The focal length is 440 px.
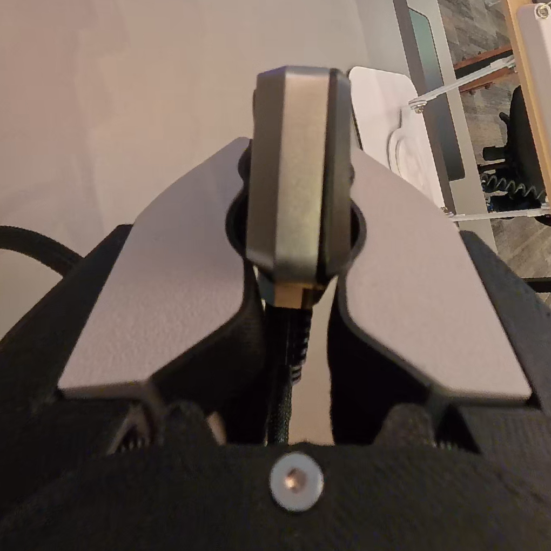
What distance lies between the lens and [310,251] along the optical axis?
7.5 centimetres

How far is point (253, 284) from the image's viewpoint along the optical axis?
0.081 metres

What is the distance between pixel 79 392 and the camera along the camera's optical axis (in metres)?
0.068

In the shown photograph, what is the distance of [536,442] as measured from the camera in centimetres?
6.1

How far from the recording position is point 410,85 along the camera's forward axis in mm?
513

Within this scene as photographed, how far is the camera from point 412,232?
0.297ft

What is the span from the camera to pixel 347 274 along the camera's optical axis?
0.082 metres

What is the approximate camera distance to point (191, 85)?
0.908 feet

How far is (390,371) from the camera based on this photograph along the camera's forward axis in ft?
0.231

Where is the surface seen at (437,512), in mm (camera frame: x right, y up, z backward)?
(18, -24, -53)
